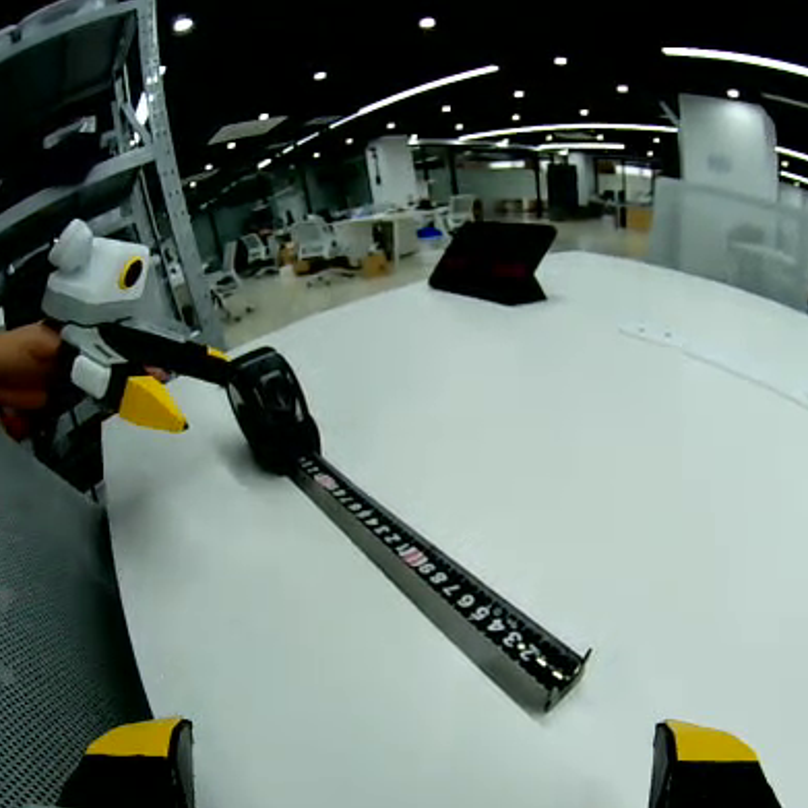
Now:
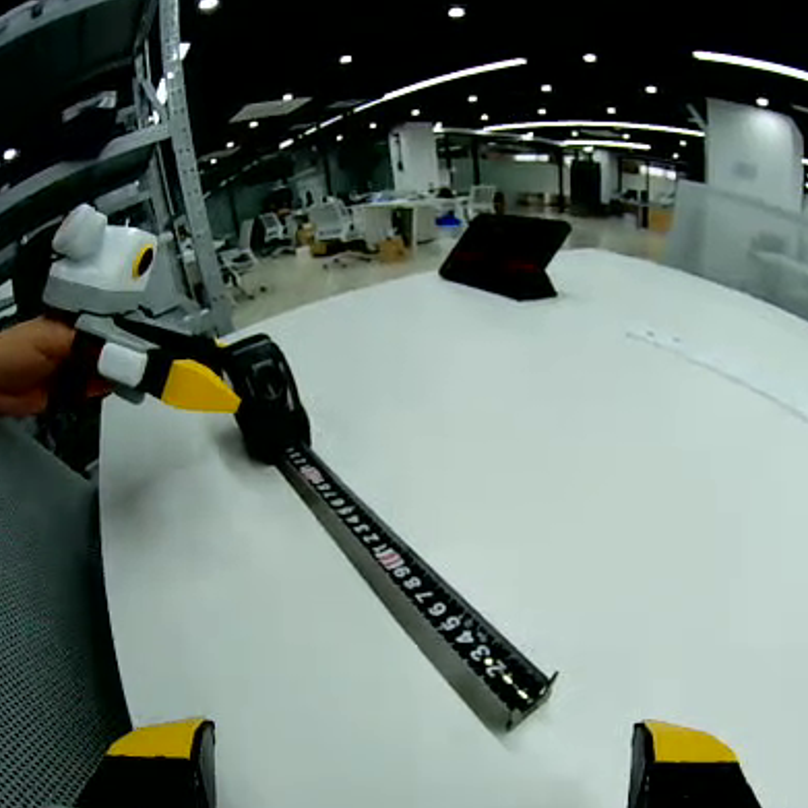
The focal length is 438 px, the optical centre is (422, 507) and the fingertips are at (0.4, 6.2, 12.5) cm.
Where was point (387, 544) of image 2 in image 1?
[409, 543]
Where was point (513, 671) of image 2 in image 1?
[546, 653]
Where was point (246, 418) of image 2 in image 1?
[254, 430]
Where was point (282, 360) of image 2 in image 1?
[289, 371]
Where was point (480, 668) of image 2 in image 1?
[514, 653]
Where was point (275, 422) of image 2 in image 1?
[284, 433]
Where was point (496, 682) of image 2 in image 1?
[531, 665]
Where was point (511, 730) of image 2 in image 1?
[548, 710]
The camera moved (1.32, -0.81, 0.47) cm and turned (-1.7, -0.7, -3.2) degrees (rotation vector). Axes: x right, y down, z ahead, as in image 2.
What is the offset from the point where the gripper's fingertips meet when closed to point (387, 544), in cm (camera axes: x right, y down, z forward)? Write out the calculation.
Match in image 1: (409, 543)
Lens distortion: small
Without the rotation = (409, 543) rotated by (1.7, 0.7, 3.2) degrees = (413, 529)
Parallax in x = 413 - 387 = 26 px
Pixels from centre = 413 - 422 = -9 px
Depth = (focal length · move right - pixels from centre · move ahead) / parallax = (438 · 1.32 - (-9) · 0.47) / 26 = (578.16 - (-4.23)) / 26 = 582.39 / 26 = 22.4 cm
Right of the camera = (x - centre x) · depth / focal length = (387 - 422) · 22.4 / 438 = -1.8 cm
Down from the camera = (y - centre y) · depth / focal length = (544 - 507) · 22.4 / 438 = 1.9 cm
From the fingertips = (right, down, depth) - fingertips = (-1.8, 1.9, 22.4) - (0.4, 6.2, 12.5) = (-2.2, -4.3, 9.9) cm
Would closing now pinch that exact spot? no
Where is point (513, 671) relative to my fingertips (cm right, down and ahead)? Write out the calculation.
Match in image 1: (546, 653)
Lens distortion: small
Without the rotation = (546, 653) rotated by (1.7, 0.7, 3.2) degrees = (543, 646)
Parallax in x = 543 - 513 = 30 px
Pixels from centre = 543 - 422 = 121 px
Depth = (focal length · move right - pixels from centre · move ahead) / parallax = (438 · 1.32 - 121 · 0.47) / 30 = (578.16 - 56.87) / 30 = 521.29 / 30 = 17.4 cm
Right of the camera ≈ 3.8 cm
Down from the camera ≈ 6.9 cm
From the fingertips = (right, down, depth) - fingertips = (3.8, 6.9, 17.4) - (0.4, 6.2, 12.5) = (3.4, 0.7, 4.9) cm
Would closing now pinch that exact spot? no
